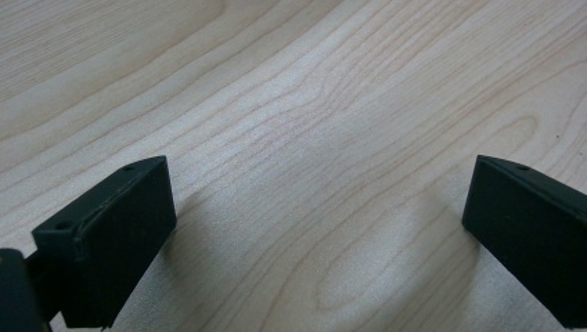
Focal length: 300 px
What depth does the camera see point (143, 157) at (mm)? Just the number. 74
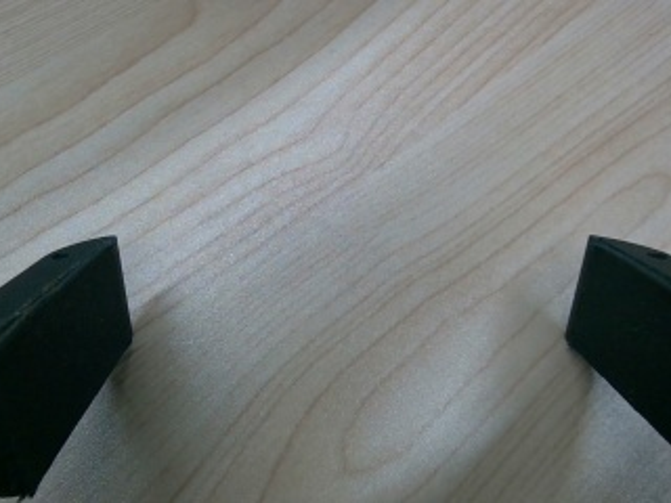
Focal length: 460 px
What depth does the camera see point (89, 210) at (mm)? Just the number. 74
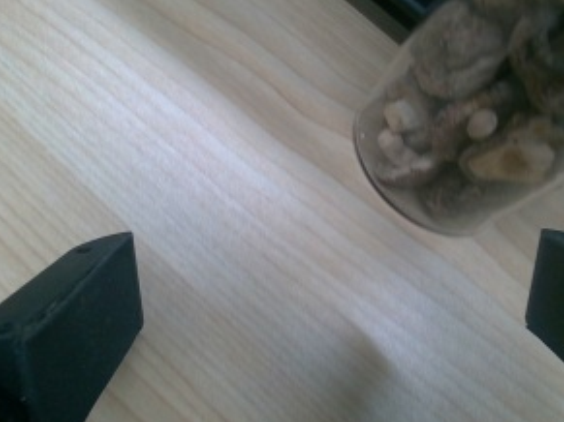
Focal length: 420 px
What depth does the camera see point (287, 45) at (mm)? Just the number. 156
